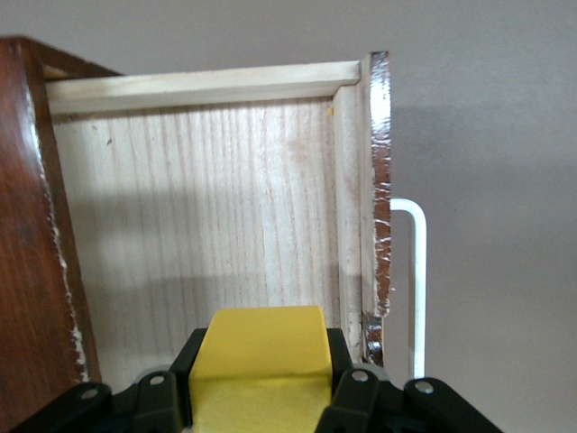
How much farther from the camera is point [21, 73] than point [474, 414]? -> approximately 0.062 m
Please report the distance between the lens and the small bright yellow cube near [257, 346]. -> approximately 0.131 m
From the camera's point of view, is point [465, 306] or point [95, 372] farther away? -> point [465, 306]
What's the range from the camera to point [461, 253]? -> approximately 0.364 m
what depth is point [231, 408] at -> approximately 0.118 m
